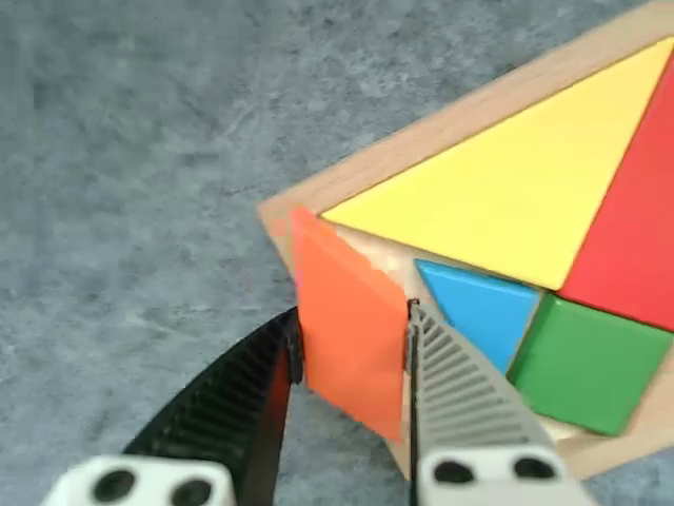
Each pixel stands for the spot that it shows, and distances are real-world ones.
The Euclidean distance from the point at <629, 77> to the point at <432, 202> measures 0.06 m.
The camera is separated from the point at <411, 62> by 0.13 m.
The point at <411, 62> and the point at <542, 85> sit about 0.03 m from each other.
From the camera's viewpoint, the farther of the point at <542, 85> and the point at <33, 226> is the point at <33, 226>.
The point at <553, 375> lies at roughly 0.14 m from the camera.
